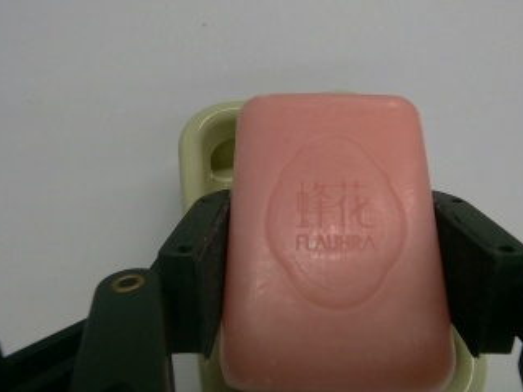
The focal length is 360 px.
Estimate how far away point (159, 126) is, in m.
0.170
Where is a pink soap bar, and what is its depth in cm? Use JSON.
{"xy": [335, 322], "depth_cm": 6.9}
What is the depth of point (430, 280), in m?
0.074
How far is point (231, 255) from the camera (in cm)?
7.6
